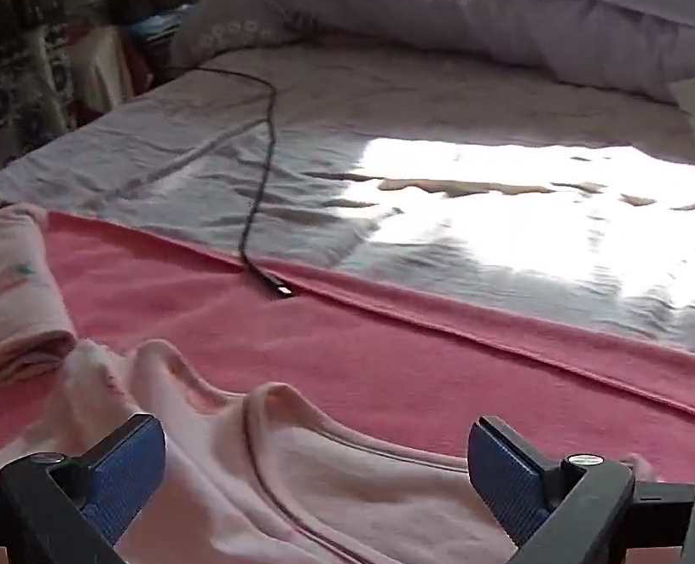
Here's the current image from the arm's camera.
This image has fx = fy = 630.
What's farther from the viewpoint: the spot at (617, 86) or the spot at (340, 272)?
The spot at (617, 86).
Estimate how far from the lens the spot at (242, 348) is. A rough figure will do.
14 in.
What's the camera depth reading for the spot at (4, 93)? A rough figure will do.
55 in.
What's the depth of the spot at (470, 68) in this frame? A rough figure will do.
32 in.
